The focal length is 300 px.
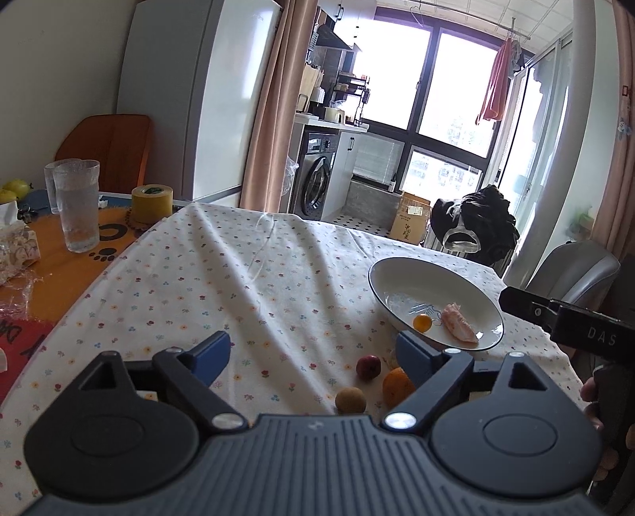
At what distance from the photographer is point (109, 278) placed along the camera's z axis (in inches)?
11.70

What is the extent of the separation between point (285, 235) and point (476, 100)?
270.1cm

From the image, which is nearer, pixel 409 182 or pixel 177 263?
pixel 177 263

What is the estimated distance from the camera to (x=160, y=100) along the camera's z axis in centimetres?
86.3

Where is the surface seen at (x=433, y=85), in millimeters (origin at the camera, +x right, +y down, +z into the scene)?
(1142, -1720, 2295)

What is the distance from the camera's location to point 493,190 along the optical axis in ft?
3.91

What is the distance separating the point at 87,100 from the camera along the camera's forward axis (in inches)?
31.83

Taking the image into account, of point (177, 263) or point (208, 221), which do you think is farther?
point (208, 221)

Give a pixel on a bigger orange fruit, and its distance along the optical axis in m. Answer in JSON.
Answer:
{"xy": [397, 387], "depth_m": 0.238}

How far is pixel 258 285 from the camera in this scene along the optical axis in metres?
0.38

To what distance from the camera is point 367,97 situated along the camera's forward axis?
2537 millimetres

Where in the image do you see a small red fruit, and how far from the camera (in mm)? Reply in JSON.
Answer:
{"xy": [368, 366], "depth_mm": 270}

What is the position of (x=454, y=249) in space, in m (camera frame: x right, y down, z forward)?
(0.655, -0.073, 1.271)

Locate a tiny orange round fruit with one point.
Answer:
[421, 322]

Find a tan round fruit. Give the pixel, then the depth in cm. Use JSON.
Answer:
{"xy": [350, 400], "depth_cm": 23.0}

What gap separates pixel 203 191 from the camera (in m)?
1.03

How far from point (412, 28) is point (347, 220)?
217.0 centimetres

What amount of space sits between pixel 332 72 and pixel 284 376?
9.973ft

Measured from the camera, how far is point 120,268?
320 mm

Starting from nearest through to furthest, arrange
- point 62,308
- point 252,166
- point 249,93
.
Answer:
point 62,308 < point 249,93 < point 252,166

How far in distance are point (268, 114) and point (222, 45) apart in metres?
0.42
